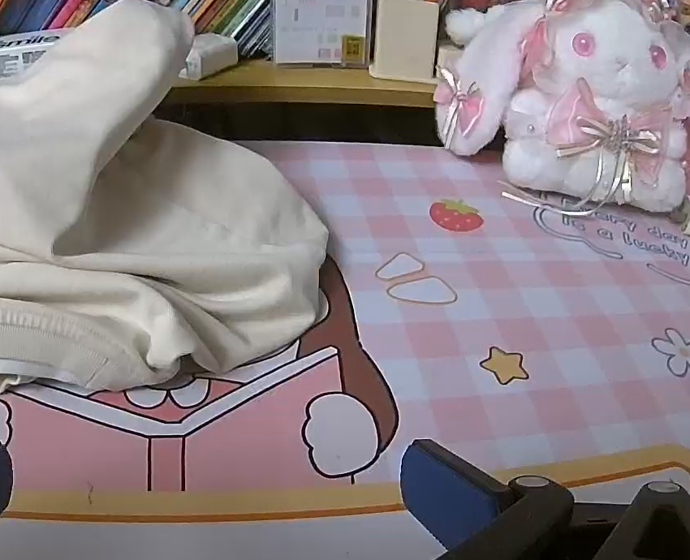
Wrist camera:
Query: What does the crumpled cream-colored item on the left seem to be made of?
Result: Soft fabric, perhaps cotton
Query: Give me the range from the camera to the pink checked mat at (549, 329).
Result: 32.4 cm
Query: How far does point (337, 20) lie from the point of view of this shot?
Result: 48.5 cm
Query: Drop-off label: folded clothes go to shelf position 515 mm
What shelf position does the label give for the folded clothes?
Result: The label gives shelf position 515 mm for the folded clothes.
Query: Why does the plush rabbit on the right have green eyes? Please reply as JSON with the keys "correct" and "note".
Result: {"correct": false, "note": "The plush rabbit's eyes are pink, not green."}
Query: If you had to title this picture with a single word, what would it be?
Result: Laundry
